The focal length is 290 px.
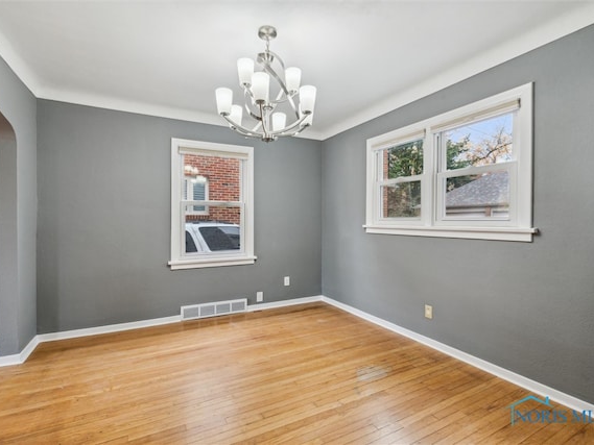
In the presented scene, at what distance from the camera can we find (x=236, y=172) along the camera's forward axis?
12.9 ft

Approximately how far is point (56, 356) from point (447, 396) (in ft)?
10.7

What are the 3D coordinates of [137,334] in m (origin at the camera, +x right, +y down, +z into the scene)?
(-1.75, 1.22, 3.10)

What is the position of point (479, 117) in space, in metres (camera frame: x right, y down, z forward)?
(1.56, -0.90, 2.54)

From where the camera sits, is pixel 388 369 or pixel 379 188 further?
pixel 379 188

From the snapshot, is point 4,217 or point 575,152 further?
point 4,217

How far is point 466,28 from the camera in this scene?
2.09m

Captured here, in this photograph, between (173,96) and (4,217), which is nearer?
(4,217)

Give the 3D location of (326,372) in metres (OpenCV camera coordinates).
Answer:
(0.23, 1.23, 2.37)

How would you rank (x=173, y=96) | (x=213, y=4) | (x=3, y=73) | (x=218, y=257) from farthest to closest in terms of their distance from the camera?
1. (x=218, y=257)
2. (x=173, y=96)
3. (x=3, y=73)
4. (x=213, y=4)

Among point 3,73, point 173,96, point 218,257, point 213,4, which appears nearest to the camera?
point 213,4

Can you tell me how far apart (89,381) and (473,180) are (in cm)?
356

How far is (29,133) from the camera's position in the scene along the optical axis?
2.66m

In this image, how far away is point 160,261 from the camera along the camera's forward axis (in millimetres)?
3389

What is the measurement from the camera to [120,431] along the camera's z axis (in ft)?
5.46

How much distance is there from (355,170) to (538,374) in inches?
104

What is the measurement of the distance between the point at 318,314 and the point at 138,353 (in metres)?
2.13

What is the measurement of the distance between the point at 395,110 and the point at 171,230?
2.93 meters

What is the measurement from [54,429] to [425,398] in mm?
2361

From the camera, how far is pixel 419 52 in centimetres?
237

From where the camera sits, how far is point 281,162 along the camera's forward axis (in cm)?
414

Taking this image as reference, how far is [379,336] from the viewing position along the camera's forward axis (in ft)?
10.3

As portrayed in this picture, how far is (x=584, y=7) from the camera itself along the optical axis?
6.16 ft
